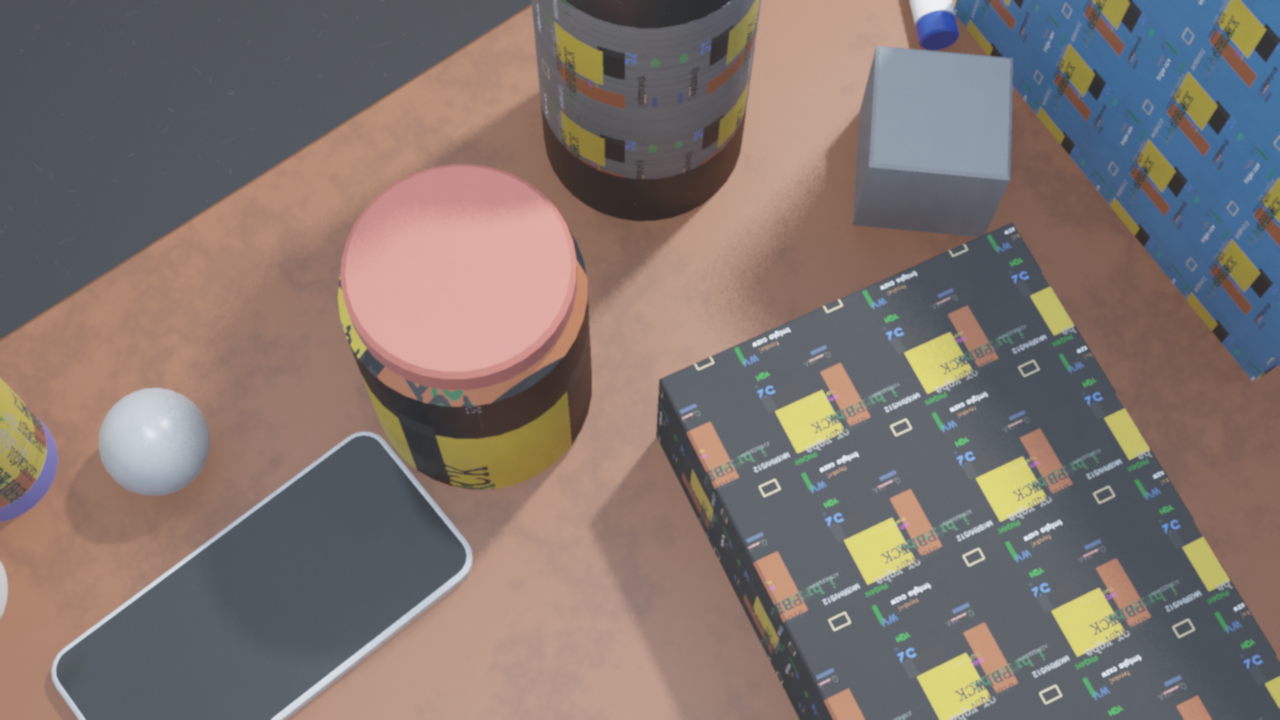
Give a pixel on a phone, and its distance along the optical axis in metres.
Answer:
(274, 599), 0.684 metres

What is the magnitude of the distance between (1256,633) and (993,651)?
0.10m

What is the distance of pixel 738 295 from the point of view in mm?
741

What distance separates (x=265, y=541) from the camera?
0.69 metres

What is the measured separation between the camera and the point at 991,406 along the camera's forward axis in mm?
651

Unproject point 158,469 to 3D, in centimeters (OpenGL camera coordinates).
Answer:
(-18.7, -4.2, -67.5)

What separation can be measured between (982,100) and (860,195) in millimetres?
63

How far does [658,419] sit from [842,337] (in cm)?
8.4

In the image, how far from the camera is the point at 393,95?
775 mm

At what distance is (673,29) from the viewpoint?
611 millimetres

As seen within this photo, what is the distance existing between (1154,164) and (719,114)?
0.18 m

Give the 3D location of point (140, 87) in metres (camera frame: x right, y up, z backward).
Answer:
(-0.425, 0.232, -1.480)

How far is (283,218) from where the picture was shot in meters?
0.75

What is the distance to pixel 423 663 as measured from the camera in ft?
2.24

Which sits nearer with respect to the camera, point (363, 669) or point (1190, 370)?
point (363, 669)

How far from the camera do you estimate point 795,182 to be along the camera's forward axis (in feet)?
2.50

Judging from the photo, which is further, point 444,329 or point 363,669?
point 363,669

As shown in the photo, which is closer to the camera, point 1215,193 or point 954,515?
point 954,515

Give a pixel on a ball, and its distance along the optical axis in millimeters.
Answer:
(154, 441), 672 millimeters
